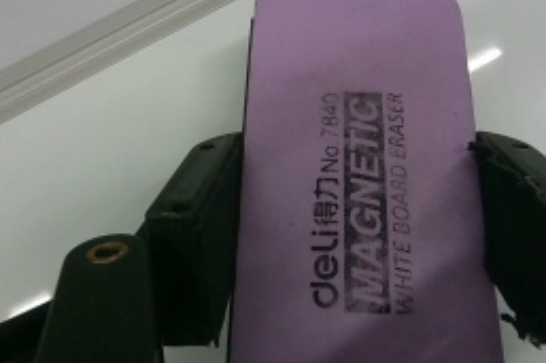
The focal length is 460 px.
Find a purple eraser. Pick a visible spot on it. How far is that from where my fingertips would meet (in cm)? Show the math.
Where the fingertips would meet: at (353, 183), depth ~ 11.4 cm
Purple eraser: at (366, 323), depth ~ 7.6 cm
Forward = object depth - fingertip depth = 7.6 - 11.4 = -3.8 cm
Right of the fingertips ~ -0.1 cm
Down from the fingertips ~ 2.1 cm
Straight-line distance = sqrt(forward**2 + right**2 + down**2) = sqrt((-3.8)**2 + (-0.1)**2 + 2.1**2) = 4.3 cm
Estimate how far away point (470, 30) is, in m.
0.140
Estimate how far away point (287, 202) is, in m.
0.084
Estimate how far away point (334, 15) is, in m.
0.100
